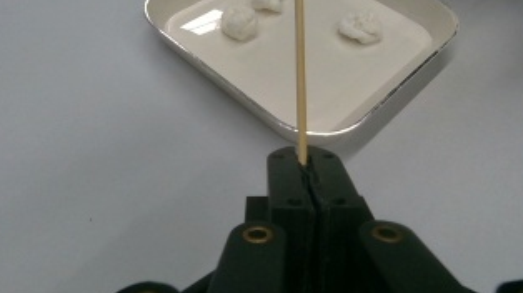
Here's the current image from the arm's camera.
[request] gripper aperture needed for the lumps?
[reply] 22 millimetres
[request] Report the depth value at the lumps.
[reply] 214 millimetres
